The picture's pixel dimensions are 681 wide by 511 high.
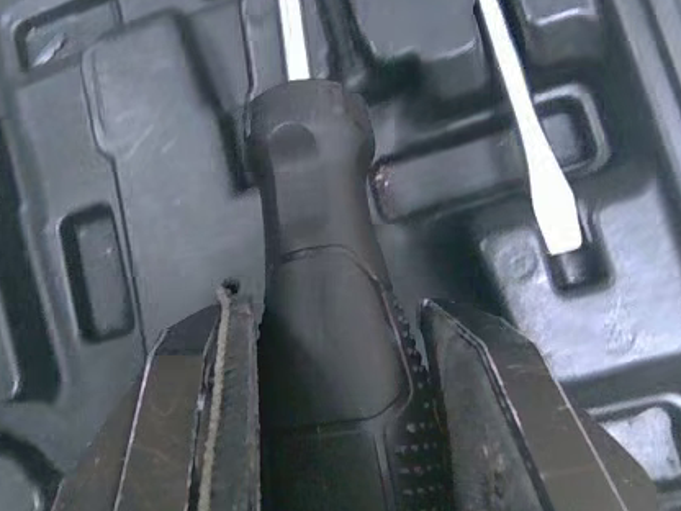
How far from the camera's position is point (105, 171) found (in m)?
0.133

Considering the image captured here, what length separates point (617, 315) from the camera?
10.7cm

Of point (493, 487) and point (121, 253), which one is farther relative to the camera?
point (121, 253)

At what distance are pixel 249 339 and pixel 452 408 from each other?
26mm

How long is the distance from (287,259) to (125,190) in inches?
2.06

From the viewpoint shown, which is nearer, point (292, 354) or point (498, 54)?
point (292, 354)

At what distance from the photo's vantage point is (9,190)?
0.445 feet

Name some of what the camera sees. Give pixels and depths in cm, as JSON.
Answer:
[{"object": "black-handled screwdriver", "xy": [306, 169], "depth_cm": 8.7}]

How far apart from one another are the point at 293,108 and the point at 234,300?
2.8cm

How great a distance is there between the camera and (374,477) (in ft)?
0.245

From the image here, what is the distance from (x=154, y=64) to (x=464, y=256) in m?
0.070

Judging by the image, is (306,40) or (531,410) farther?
(306,40)

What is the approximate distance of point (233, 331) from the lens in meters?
0.075

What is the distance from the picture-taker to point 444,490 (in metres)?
0.078

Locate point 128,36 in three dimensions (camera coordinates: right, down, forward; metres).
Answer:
(-0.043, -0.044, 0.125)

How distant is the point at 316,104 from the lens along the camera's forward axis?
8.8 centimetres

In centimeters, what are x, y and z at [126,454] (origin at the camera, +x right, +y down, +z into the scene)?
(-2.0, 1.9, 5.9)

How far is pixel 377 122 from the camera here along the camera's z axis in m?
0.126
